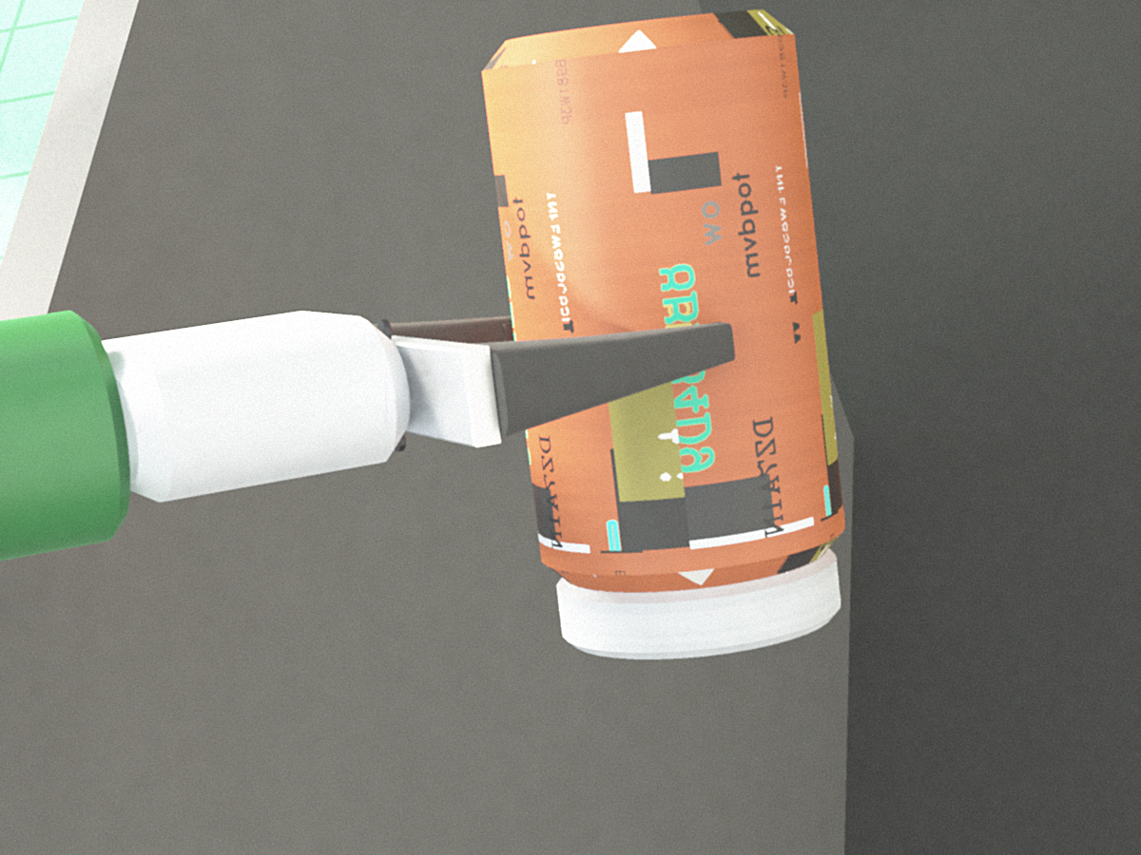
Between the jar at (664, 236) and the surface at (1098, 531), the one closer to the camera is the jar at (664, 236).
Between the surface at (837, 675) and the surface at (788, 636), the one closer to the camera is the surface at (788, 636).
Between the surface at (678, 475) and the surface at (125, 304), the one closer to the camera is the surface at (678, 475).
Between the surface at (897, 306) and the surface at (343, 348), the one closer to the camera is the surface at (343, 348).
